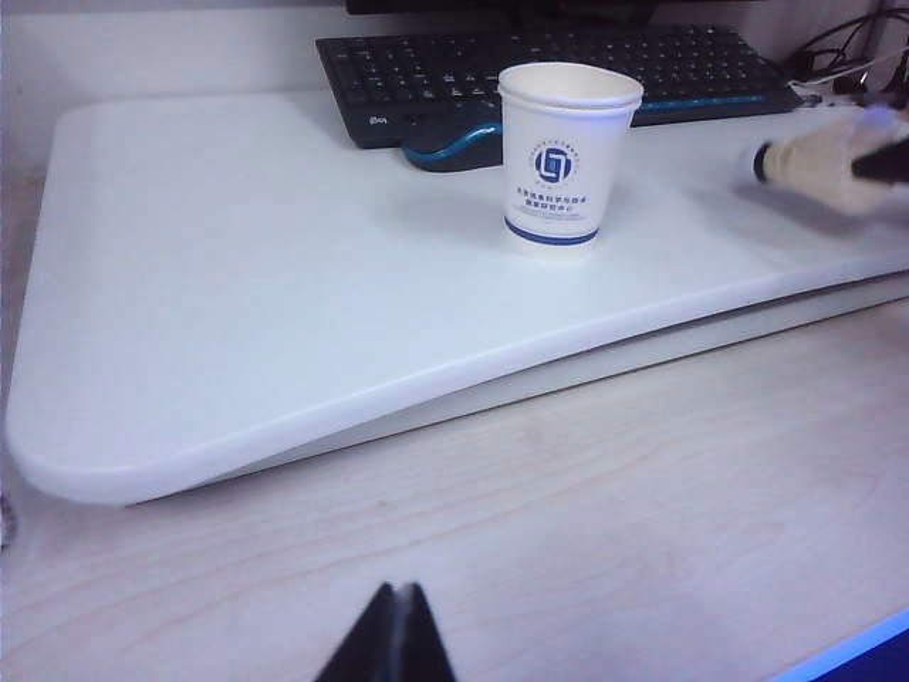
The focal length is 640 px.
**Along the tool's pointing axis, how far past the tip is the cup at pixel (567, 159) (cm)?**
approximately 26.0cm

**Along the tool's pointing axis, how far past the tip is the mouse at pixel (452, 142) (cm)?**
approximately 40.5cm

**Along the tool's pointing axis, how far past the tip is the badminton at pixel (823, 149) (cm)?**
approximately 33.2cm

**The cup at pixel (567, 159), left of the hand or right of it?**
right

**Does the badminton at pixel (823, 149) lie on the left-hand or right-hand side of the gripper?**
right

